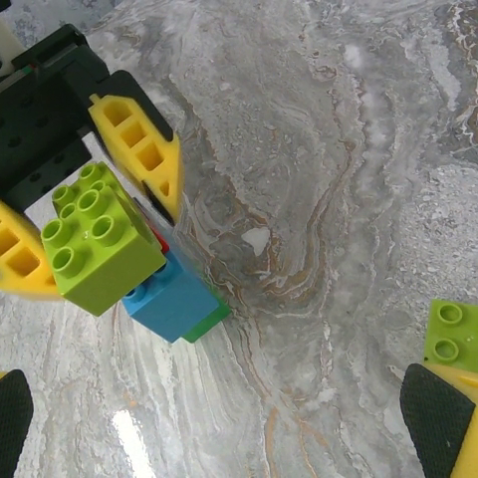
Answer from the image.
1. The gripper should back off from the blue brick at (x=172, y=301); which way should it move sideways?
Right
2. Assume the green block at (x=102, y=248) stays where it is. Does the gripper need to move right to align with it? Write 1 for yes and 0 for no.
0
